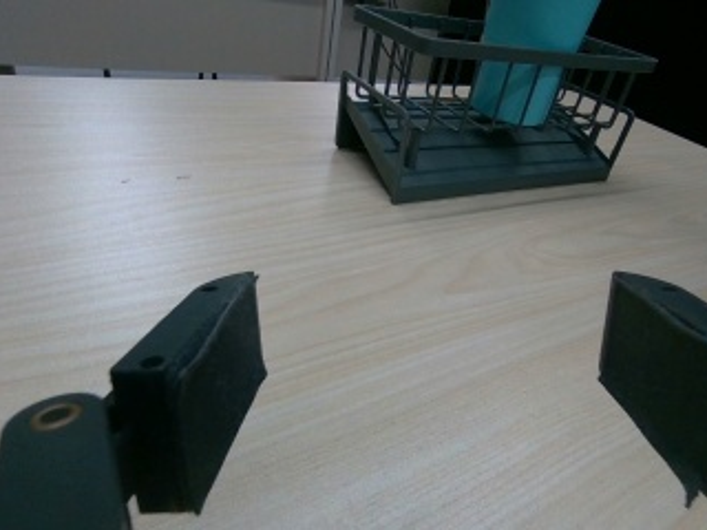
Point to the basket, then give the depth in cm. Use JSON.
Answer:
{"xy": [478, 151], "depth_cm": 37.5}

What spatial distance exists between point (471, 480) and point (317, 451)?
0.184ft

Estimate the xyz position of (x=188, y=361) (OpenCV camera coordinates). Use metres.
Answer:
(-0.023, 0.014, 0.071)

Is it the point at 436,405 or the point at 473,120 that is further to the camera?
the point at 473,120

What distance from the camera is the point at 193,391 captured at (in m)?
0.071

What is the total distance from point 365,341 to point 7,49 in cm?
175.5

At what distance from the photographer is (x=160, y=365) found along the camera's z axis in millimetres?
67

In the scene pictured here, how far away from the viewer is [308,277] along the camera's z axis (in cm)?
25.3

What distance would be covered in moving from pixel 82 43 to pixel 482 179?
1.624 m

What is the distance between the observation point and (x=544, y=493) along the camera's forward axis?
0.167 metres

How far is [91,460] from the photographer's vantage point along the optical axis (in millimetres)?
55

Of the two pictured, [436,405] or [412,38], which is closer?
[436,405]

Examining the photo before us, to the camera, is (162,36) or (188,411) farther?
(162,36)

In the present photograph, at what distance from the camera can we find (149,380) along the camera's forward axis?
2.58 inches

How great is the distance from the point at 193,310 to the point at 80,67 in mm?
1822

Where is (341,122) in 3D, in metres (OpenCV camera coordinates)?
(-0.009, -0.116, 0.390)

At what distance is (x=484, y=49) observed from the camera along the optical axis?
1.008 ft

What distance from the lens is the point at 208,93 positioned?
46.3cm
